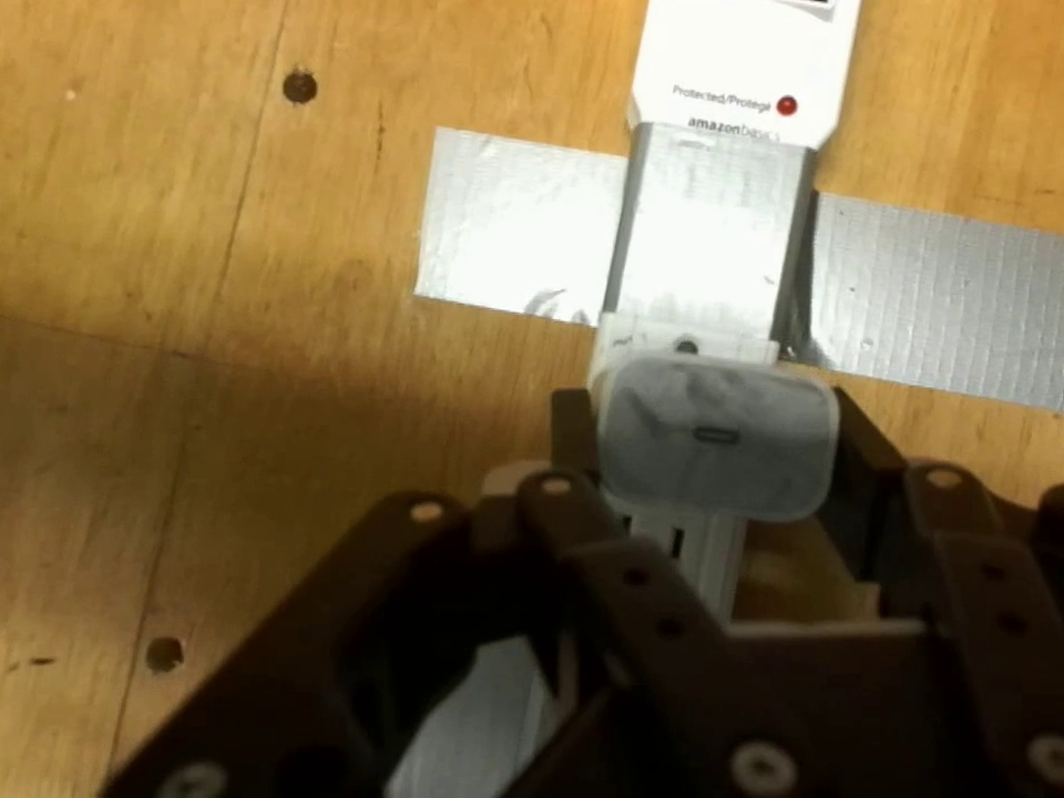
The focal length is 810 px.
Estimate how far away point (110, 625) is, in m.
0.22
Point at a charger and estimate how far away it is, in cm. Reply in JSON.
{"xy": [718, 448], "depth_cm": 15.3}
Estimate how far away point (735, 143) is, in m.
0.20
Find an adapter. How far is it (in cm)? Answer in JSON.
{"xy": [746, 65], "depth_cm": 19.8}
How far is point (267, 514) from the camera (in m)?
0.22
